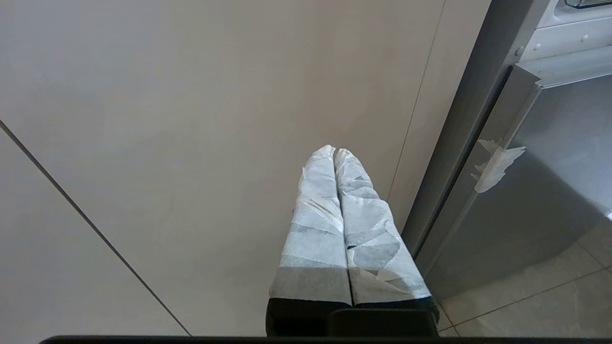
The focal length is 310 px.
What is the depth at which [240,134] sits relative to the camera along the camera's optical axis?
356mm

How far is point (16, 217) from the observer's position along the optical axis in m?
0.340

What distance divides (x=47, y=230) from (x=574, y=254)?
1476 mm

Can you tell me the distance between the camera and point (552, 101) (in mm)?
375

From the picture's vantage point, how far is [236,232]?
486mm

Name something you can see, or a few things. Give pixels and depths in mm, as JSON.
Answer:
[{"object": "cabinet panel", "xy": [191, 120], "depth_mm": 322}]

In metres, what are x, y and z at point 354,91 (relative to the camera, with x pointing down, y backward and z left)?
(-0.100, -0.376, -0.060)

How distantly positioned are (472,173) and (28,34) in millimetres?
550

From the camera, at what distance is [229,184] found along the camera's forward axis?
1.332 ft

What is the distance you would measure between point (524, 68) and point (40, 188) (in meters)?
0.562

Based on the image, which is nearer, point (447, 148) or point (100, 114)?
point (100, 114)

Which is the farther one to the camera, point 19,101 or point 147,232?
point 147,232

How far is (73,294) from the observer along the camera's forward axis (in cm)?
46.7

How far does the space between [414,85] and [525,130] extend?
15.4 cm

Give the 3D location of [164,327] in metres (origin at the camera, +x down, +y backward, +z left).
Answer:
(0.312, -0.636, 0.284)

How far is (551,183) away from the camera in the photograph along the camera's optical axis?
1.829 ft

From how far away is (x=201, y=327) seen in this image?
0.706 m

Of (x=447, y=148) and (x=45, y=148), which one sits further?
(x=447, y=148)
